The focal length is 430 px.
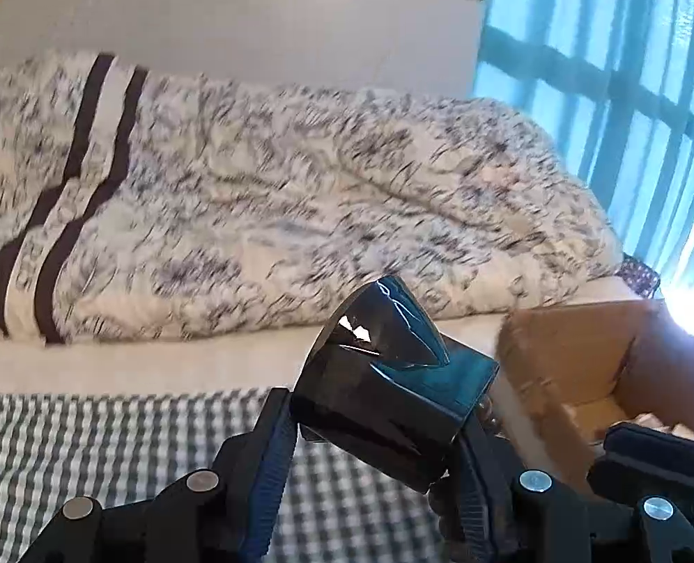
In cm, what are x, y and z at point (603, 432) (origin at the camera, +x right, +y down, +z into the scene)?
(28.8, 17.0, 40.0)

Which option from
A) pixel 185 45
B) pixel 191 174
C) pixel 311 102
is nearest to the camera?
pixel 191 174

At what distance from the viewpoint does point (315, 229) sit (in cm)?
61.4

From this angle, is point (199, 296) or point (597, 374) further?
point (199, 296)

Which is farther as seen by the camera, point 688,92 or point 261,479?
point 688,92

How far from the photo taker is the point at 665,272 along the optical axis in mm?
1927

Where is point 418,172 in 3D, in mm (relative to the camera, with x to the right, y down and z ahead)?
(122, -189, 721)

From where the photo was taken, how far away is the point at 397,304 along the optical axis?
119 mm

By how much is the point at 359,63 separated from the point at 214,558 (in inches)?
50.08

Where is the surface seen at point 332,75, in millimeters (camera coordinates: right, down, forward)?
(-48, -593, 1136)

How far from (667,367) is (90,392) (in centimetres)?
64.3

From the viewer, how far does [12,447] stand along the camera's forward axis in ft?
1.035

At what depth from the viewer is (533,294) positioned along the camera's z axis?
583 millimetres

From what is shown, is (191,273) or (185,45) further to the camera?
(185,45)

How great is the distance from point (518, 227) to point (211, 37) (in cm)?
95.1

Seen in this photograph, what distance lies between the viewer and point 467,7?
108.7cm

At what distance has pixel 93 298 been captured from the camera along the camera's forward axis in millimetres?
472

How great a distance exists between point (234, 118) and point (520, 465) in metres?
0.852

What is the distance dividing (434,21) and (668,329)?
43.85 inches

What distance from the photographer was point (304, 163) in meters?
0.773

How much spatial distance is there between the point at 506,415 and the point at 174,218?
555 mm

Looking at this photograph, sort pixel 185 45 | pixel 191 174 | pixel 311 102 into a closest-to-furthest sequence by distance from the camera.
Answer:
pixel 191 174
pixel 311 102
pixel 185 45

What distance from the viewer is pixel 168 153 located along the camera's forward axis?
787 mm
